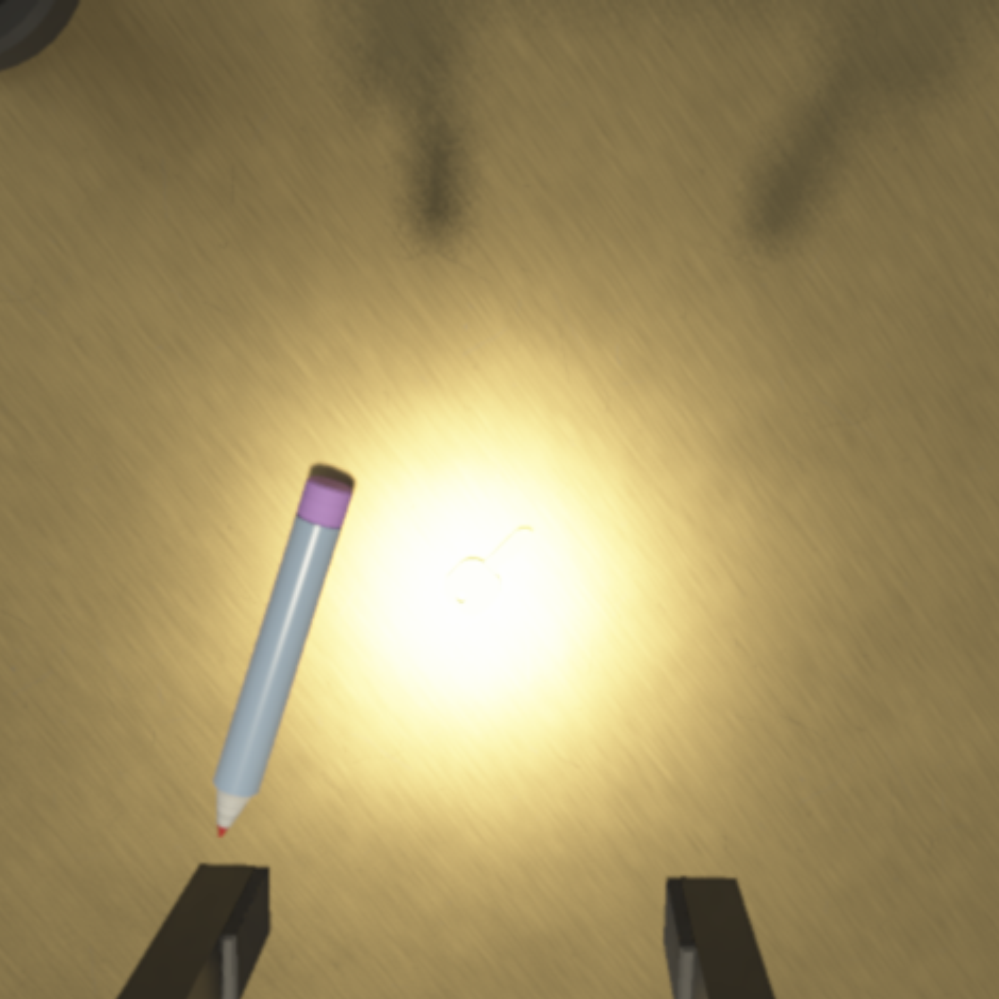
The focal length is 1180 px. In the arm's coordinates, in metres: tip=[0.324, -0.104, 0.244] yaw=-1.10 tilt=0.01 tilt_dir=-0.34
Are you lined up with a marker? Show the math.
Marker: pixel (279, 645)
Spot straight below the gripper: (508, 550)
Offset right in the image ~ -0.083 m
Offset up in the image ~ -0.034 m
Image right, in the arm's axes = (cos(yaw), sin(yaw)) = (cos(-1.10), sin(-1.10)) = (0.454, -0.891)
Image up, in the arm's axes = (-sin(yaw), cos(yaw)) = (0.891, 0.454)
Move = offset right * image right + offset up * image up = -0.083 * (0.454, -0.891) + (-0.034) * (0.891, 0.454) = (-0.068, 0.059) m
New position = tip + move = (0.324, -0.104) + (-0.068, 0.059) = (0.256, -0.045) m
Length of the move = sqrt((-0.068)**2 + 0.059**2) = 0.090 m
Lined up (within 0.02 m)? 0.090 >= 0.02, so no
